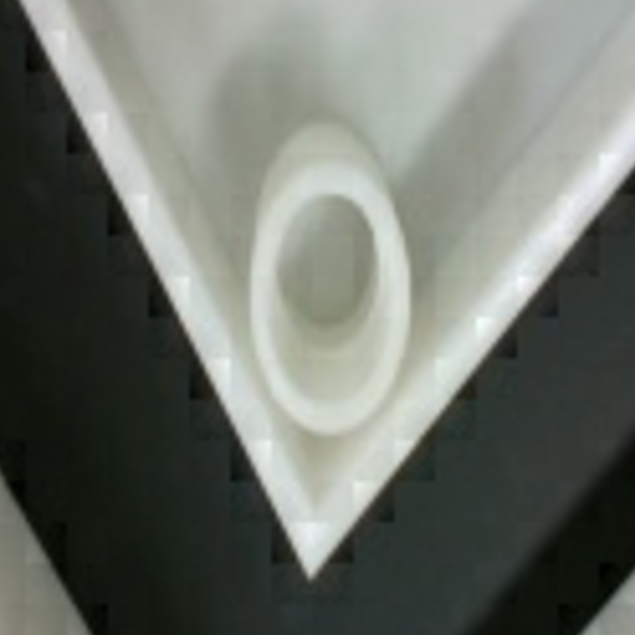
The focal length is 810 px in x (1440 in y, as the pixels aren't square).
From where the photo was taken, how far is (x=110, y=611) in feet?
0.666

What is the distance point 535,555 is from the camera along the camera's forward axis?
0.674 ft

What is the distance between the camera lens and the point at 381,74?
18.2 cm

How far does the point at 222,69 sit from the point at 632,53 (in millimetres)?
89

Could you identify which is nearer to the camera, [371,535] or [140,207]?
[140,207]

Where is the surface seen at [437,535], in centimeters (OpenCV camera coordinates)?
(3.0, 3.1, 20.3)

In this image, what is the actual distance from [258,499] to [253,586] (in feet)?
0.044

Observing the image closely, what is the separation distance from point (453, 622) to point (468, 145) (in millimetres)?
70

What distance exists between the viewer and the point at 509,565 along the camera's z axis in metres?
0.206

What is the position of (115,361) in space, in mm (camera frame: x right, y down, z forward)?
(-48, 6, 192)

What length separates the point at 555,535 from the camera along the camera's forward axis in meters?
0.205

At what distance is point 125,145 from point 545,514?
4.54 inches

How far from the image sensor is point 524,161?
0.608 ft

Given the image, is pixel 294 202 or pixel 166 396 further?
pixel 166 396

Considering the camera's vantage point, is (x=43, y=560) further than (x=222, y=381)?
Yes

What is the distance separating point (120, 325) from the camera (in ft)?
0.625

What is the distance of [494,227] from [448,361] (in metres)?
0.023

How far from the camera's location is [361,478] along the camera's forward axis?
171 millimetres

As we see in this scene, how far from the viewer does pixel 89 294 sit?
0.189m

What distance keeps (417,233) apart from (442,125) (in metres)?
0.015

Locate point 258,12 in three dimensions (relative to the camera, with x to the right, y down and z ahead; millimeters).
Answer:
(-13, -38, 179)
